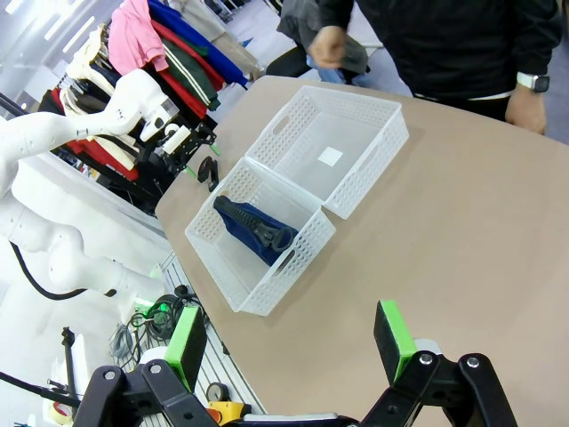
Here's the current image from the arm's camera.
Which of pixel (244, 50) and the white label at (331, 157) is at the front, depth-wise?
the white label at (331, 157)
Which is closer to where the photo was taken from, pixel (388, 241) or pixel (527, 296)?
pixel (527, 296)
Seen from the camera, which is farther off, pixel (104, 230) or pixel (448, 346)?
pixel (104, 230)
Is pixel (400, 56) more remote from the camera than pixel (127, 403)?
yes
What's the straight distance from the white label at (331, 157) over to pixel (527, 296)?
440 mm
